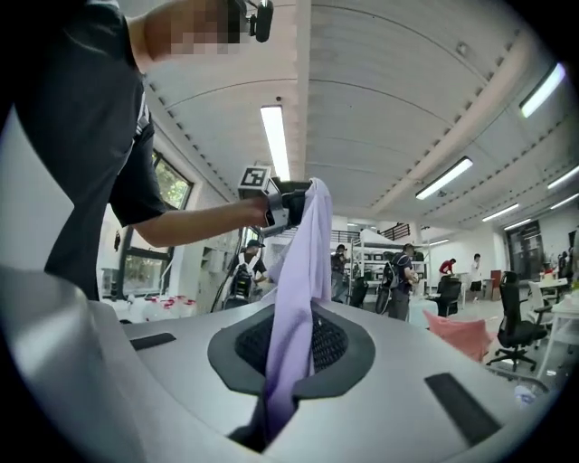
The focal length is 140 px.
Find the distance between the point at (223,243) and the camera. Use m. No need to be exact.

About 2.62 metres

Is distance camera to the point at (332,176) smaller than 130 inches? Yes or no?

Yes

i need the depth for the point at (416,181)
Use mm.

About 1797 millimetres

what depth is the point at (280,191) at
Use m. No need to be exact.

About 0.28 metres

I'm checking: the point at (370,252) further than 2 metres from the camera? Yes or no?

Yes

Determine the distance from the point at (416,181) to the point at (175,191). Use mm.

About 4314 millimetres

